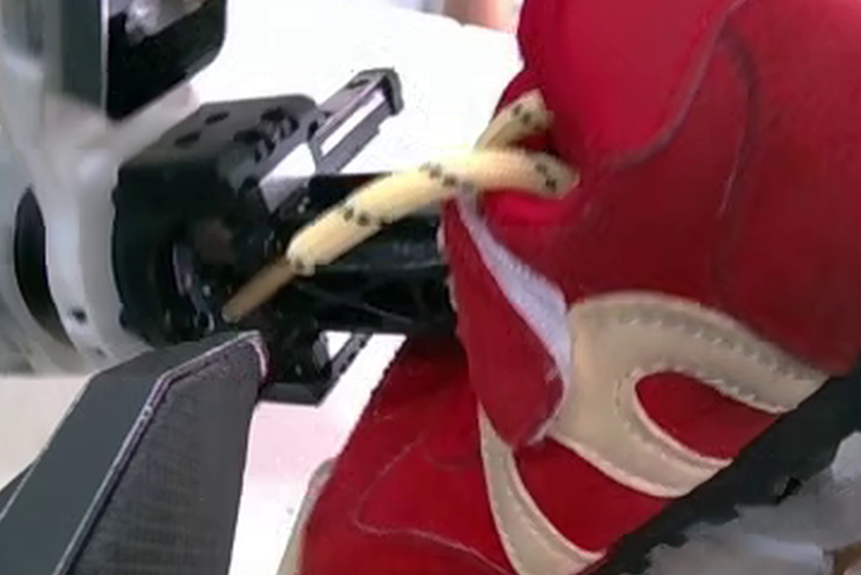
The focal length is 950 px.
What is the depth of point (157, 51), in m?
0.184
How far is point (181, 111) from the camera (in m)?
0.204
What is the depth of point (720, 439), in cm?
12.4
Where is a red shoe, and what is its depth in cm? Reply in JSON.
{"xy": [677, 297], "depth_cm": 11.3}
